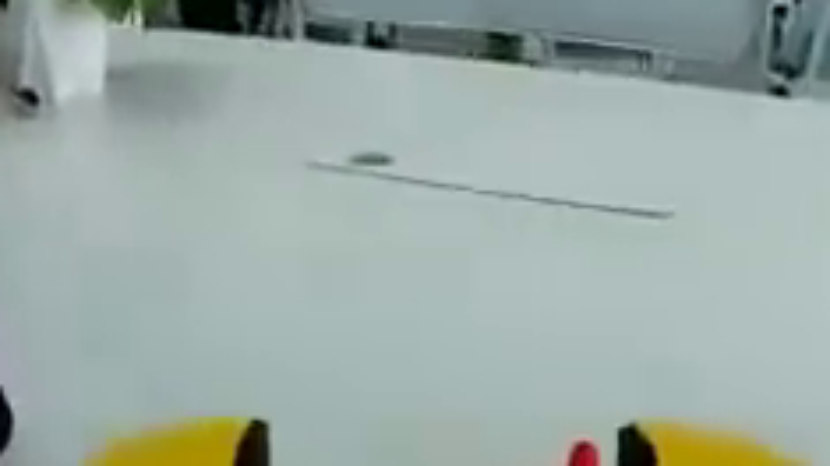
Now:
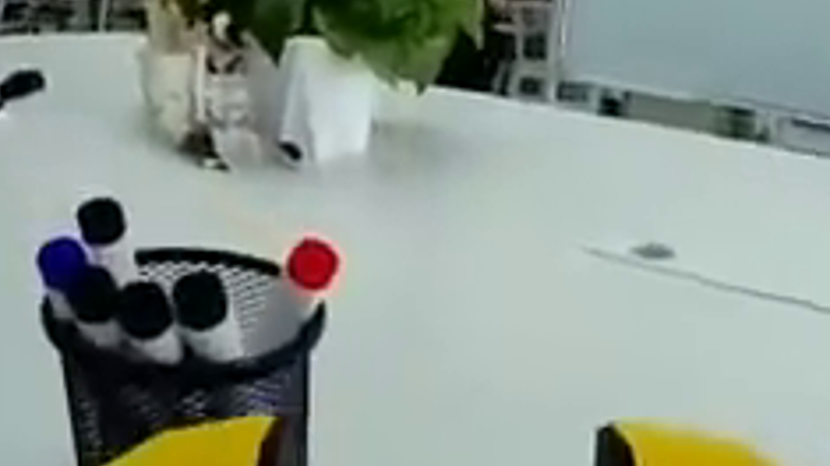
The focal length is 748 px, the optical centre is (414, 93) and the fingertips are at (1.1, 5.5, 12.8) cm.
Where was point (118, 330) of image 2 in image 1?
out of view
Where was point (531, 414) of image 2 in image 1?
[278, 323]
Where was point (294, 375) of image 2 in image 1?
out of view
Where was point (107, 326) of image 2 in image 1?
out of view
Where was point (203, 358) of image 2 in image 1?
out of view
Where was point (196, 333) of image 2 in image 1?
out of view
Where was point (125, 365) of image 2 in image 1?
out of view
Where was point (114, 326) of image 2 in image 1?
out of view
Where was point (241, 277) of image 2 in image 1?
out of view
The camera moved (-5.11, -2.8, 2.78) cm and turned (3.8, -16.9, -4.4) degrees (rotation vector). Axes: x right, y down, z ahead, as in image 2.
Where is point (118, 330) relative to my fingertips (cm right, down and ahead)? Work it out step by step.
Same point in image 1: out of view, so can't triangulate
Depth ≈ 16.9 cm
Right of the camera ≈ -7.4 cm
Down from the camera ≈ 5.9 cm
From the fingertips = (right, down, depth) - fingertips = (-7.4, 5.9, 16.9) - (1.1, 5.5, 12.8) = (-8.5, 0.4, 4.1) cm
Would closing now pinch that exact spot? no
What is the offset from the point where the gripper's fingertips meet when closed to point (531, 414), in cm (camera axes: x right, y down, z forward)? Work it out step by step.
Same point in image 1: (278, 323)
Lens distortion: too large to triangulate
Depth ≈ 33.4 cm
Right of the camera ≈ 5.7 cm
Down from the camera ≈ 15.5 cm
From the fingertips = (right, down, depth) - fingertips = (5.7, 15.5, 33.4) - (1.1, 5.5, 12.8) = (4.6, 10.0, 20.6) cm
Would closing now pinch that exact spot? no
